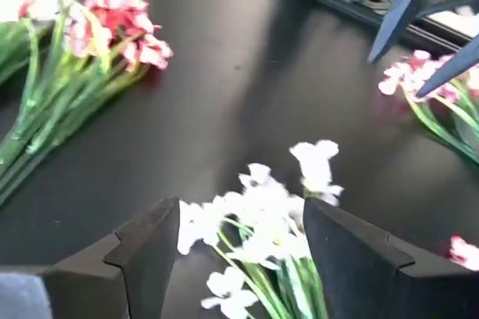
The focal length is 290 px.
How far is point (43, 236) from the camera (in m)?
0.204
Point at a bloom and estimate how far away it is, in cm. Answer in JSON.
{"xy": [233, 299], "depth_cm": 21.8}
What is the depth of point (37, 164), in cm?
22.5
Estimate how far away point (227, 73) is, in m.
0.330
